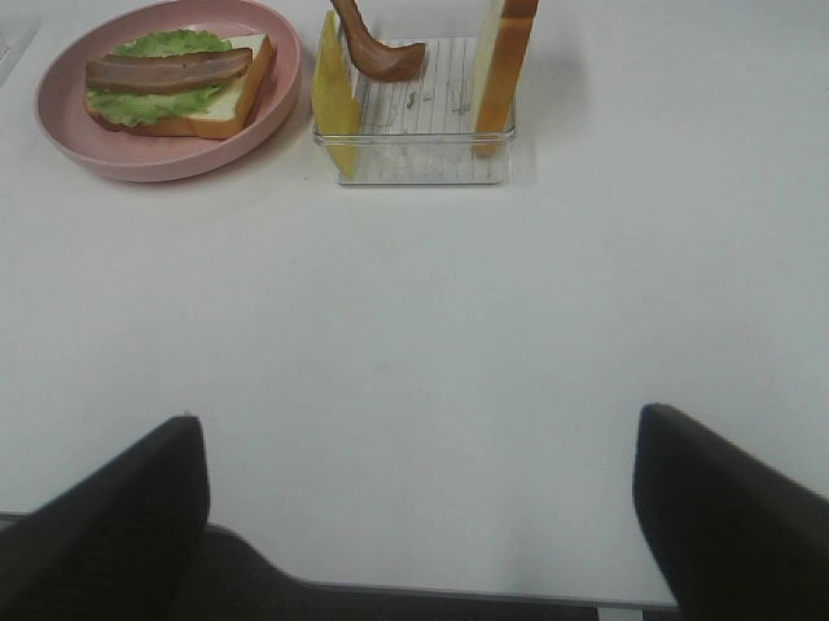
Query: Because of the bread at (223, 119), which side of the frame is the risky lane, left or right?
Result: left
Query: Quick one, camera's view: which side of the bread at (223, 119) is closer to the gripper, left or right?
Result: right
